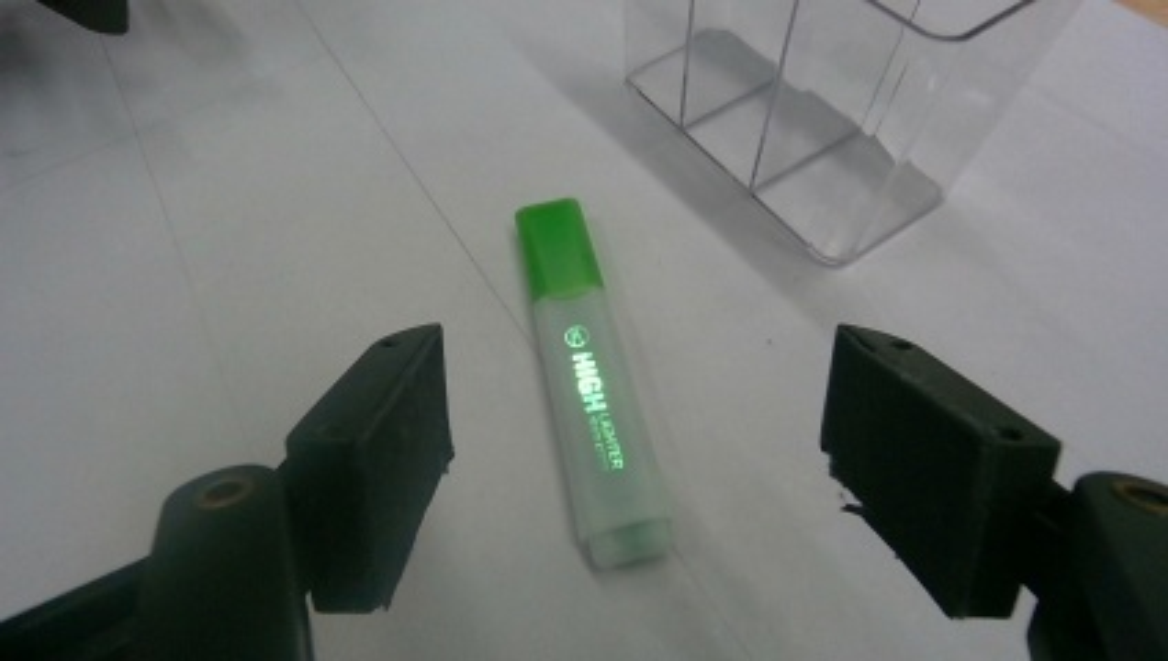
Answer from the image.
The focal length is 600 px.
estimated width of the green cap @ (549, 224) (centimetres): 2.2
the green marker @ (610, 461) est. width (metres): 0.023
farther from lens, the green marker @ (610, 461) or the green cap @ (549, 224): green cap
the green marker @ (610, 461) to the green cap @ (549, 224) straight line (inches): 3.4
